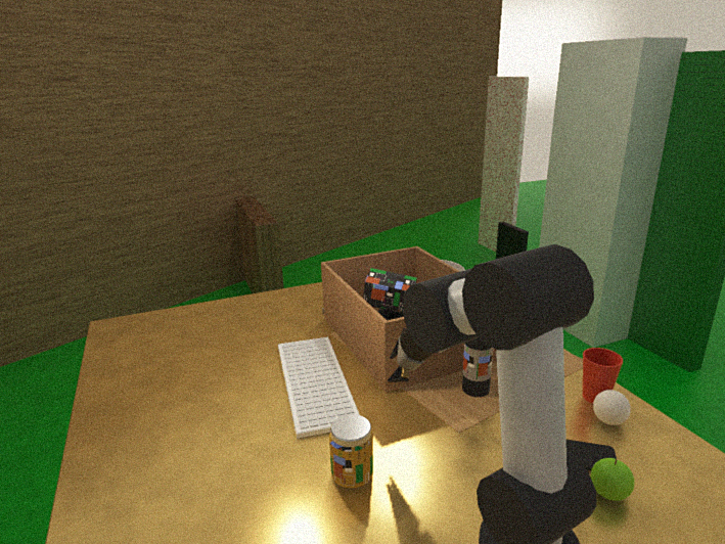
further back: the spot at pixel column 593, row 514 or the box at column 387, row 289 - the box at column 387, row 289
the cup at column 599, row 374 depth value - 40.3 in
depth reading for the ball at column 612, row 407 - 38.0 in
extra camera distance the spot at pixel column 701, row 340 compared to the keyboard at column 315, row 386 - 52.1 in
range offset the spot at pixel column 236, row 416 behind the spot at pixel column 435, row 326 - 12.5 in
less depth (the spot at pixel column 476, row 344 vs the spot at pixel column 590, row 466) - the spot at pixel column 590, row 466
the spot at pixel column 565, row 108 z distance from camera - 105.0 in
